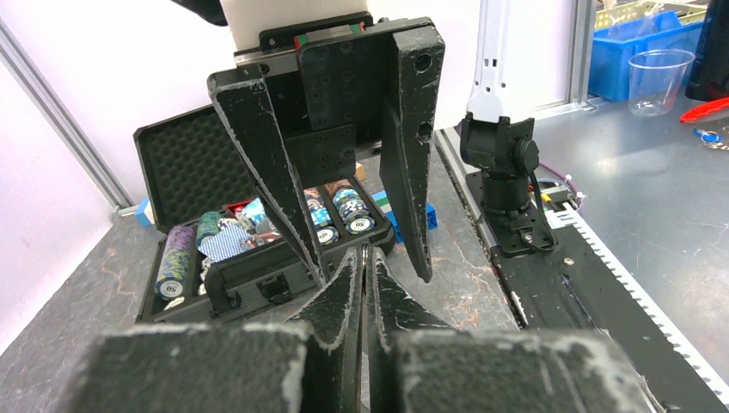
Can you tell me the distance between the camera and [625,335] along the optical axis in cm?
35.0

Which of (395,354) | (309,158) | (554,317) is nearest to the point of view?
(395,354)

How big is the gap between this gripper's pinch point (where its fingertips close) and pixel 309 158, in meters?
0.075

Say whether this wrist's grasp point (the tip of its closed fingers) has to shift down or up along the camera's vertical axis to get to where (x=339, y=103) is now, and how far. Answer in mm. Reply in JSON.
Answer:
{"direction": "up", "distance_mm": 68}

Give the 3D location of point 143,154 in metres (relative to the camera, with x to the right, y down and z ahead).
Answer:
(-0.397, -0.093, 0.649)

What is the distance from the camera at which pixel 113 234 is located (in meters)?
0.751

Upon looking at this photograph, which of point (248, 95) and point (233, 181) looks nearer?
point (248, 95)

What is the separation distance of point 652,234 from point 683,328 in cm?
13.4

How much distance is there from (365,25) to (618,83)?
2.431 feet

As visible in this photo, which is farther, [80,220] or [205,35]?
[80,220]

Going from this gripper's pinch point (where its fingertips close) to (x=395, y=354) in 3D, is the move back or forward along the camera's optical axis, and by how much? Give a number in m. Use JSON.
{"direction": "back", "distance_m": 0.110}

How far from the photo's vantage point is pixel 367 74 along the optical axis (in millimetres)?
168

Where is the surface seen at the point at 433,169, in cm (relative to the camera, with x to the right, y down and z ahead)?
(11.5, -7.0, 67.9)

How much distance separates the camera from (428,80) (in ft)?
0.529

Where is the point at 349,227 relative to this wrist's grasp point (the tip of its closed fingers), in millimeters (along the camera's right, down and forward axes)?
(-26, 8, 355)

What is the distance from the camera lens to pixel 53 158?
70.7cm

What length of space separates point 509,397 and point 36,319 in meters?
0.786

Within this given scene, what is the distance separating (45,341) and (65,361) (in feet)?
0.260

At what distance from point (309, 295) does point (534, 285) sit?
0.276 meters

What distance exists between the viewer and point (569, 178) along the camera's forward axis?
548 mm

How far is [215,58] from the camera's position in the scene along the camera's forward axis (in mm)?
703

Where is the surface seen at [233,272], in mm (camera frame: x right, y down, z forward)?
(-158, 74, 428)

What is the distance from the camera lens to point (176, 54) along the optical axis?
69.5cm

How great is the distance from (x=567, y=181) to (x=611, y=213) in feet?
0.269

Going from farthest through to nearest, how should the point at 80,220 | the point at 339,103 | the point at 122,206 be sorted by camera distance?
1. the point at 122,206
2. the point at 80,220
3. the point at 339,103

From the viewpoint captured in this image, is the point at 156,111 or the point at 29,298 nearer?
the point at 29,298

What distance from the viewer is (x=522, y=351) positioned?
0.032 metres
